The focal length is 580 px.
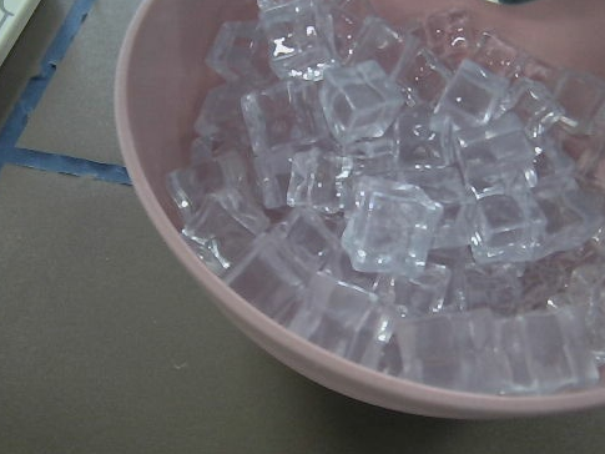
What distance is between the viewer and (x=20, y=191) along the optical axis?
10.20 inches

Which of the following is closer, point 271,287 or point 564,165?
point 271,287

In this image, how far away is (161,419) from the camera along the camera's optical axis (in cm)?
21.2

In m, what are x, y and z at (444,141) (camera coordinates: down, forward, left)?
(-0.031, 0.214, -0.052)

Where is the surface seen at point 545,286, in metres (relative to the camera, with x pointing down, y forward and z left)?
(0.020, 0.194, -0.082)

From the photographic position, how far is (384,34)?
237 millimetres

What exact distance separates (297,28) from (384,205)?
3.21 inches

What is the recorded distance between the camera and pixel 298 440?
211 mm

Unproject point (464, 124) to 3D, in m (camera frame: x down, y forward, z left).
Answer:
(-0.039, 0.218, -0.061)

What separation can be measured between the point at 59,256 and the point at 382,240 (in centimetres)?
14.1

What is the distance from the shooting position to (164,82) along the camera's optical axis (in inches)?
7.38

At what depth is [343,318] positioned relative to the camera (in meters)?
0.16

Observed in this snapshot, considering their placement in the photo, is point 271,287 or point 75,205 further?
point 75,205

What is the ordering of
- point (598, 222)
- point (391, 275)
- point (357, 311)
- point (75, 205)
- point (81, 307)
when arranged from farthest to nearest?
point (75, 205), point (81, 307), point (598, 222), point (391, 275), point (357, 311)

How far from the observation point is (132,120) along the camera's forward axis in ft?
0.53

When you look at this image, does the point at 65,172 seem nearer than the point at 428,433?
No

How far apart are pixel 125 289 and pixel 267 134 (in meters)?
0.09

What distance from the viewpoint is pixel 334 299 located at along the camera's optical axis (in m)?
0.16

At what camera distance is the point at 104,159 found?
10.68 inches

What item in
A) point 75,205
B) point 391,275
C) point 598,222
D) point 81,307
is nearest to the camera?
point 391,275

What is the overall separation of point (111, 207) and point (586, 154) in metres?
0.20

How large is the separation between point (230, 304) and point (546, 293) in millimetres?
114

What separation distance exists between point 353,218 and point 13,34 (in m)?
0.22
